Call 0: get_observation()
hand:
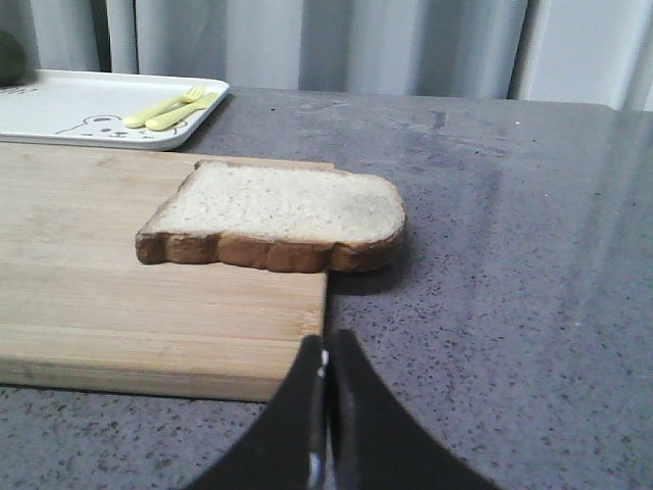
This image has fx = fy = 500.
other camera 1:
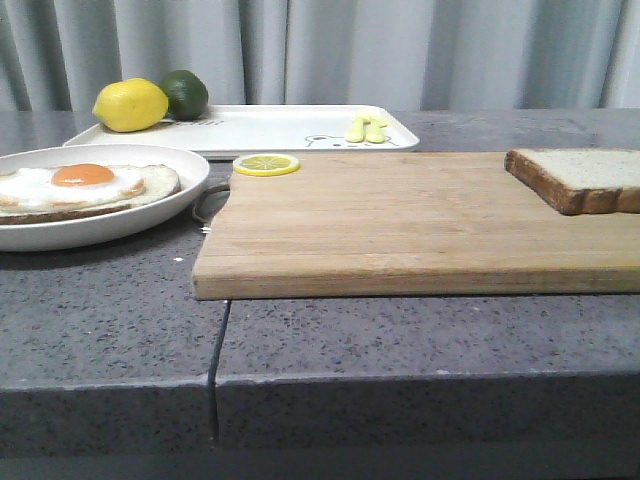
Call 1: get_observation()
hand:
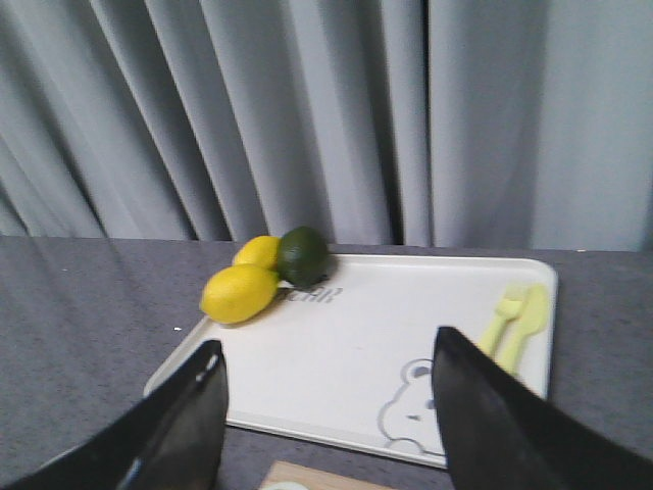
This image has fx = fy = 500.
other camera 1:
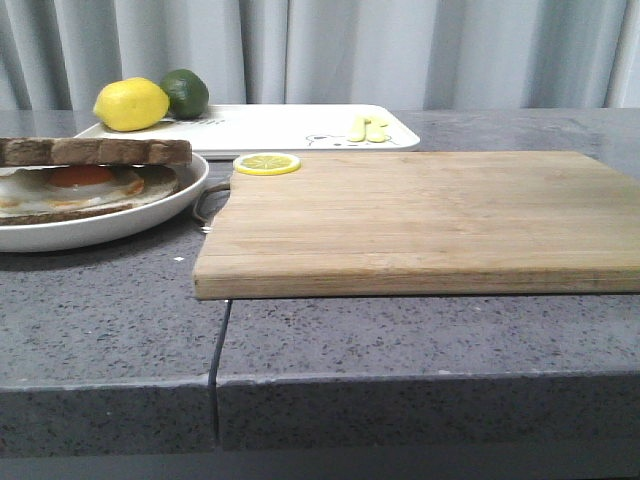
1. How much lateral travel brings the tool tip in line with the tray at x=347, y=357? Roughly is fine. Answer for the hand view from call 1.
2 centimeters to the right
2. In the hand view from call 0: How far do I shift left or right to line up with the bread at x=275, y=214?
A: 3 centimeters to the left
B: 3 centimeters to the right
A: 3 centimeters to the left
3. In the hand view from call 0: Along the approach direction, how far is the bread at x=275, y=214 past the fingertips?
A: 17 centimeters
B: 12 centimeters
A: 17 centimeters
